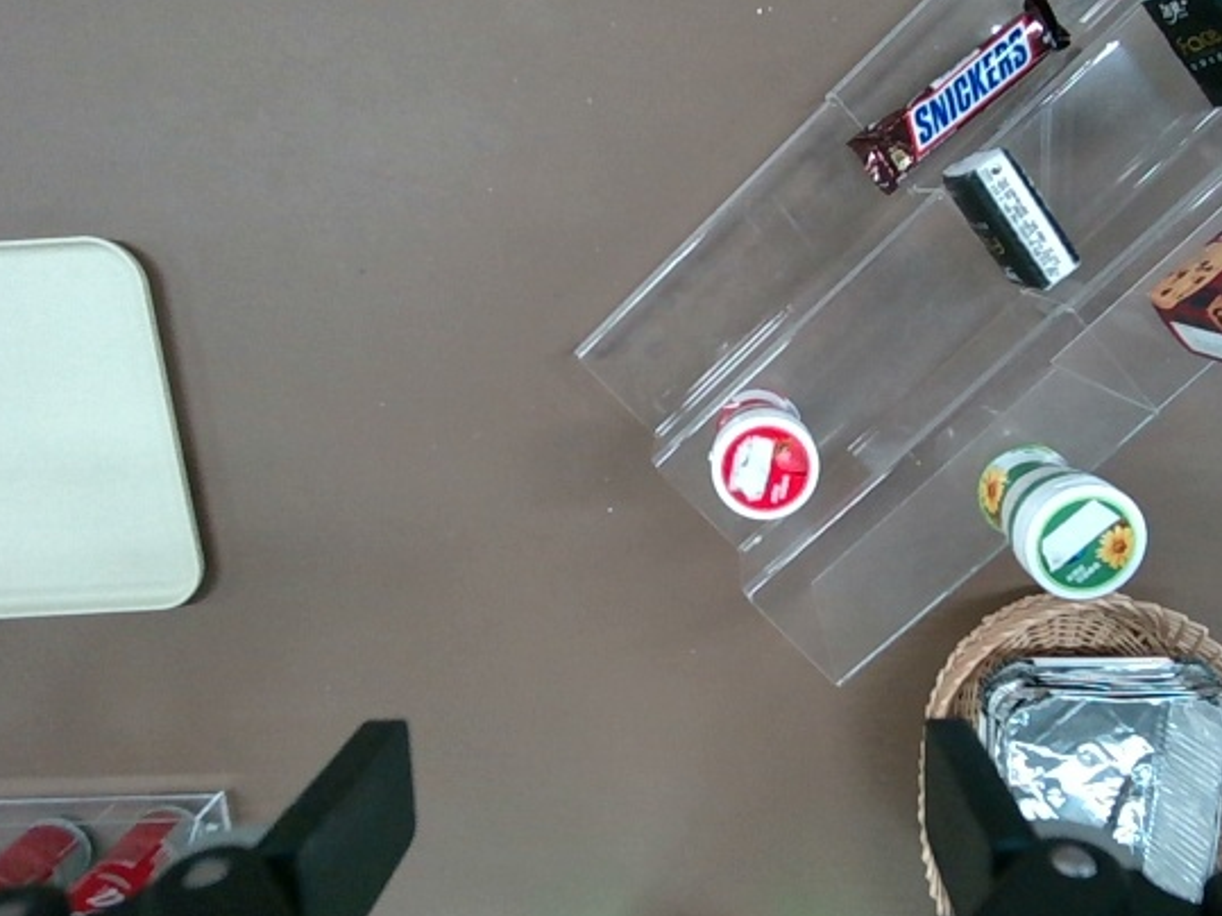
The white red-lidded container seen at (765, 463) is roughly 0.050 m across.
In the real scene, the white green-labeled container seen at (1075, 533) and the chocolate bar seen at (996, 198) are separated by 0.153 m, point to point.
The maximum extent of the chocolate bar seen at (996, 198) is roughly 0.070 m.
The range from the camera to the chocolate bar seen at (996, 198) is 0.406 m.
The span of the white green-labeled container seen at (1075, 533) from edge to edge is 0.049 m.
